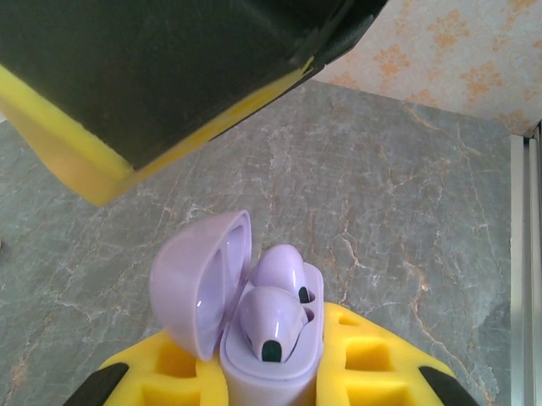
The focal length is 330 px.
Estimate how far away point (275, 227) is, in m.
0.37
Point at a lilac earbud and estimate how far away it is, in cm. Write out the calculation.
Position in the image: (273, 317)
Opposite edges: (253, 352), (285, 290)
Span in the image = √((285 - 253)² + (352 - 290)²) = 70 px
True span ≈ 1.3 cm
Depth = focal length × true span / span in the image = 330 × 1.3 / 70 = 6.1 cm
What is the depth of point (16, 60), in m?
0.05
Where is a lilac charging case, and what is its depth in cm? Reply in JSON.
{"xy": [200, 272], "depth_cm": 6.0}
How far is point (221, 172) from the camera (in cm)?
42.8
